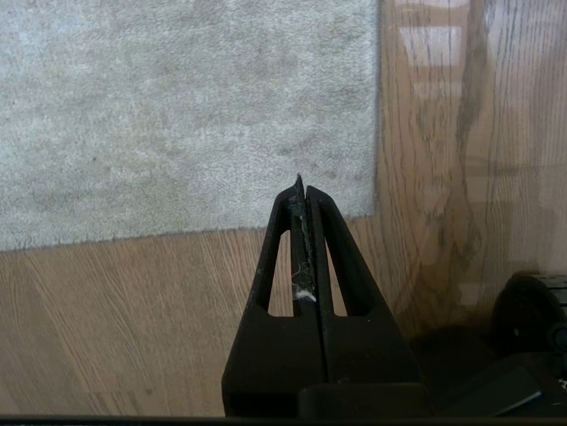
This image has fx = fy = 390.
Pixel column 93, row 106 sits 16.9 in from the camera.
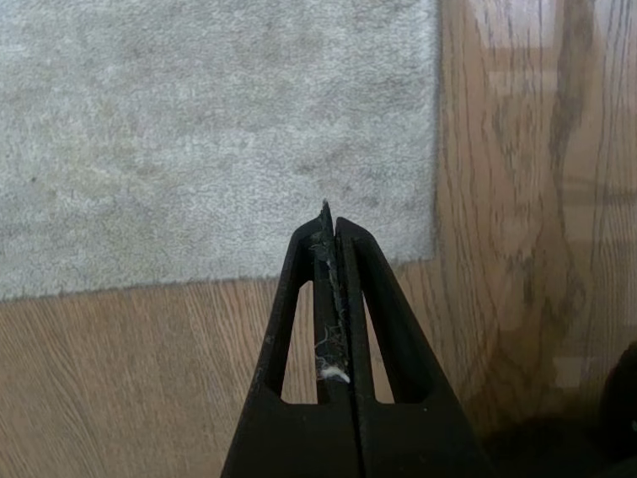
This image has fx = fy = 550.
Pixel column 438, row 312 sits 20.5 in from the camera.
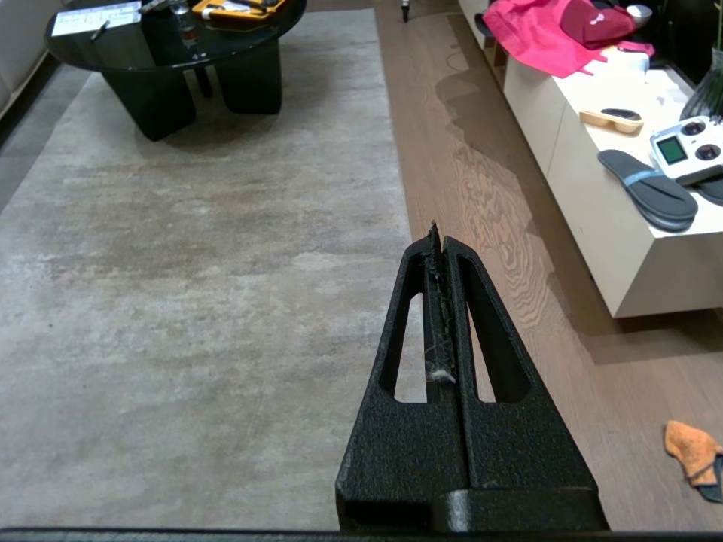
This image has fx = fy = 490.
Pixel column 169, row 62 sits 63.6 in from the camera.
